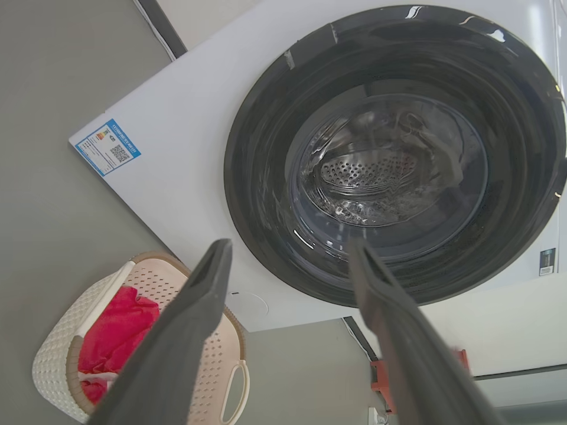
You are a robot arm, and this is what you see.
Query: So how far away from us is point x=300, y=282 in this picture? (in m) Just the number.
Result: 0.563
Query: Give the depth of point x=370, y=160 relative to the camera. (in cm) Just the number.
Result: 46.5
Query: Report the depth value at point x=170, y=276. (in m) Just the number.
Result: 0.507
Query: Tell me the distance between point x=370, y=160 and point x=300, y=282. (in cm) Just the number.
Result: 26.4
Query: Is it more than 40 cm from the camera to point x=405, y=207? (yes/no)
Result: yes
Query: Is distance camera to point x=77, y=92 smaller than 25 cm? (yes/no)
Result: no
